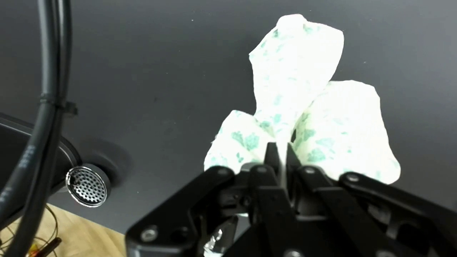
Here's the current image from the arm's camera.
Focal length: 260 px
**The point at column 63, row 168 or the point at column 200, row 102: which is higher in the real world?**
The point at column 63, row 168.

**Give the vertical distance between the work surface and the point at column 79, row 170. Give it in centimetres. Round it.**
3 centimetres.

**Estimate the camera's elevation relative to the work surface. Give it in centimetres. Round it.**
42 centimetres.

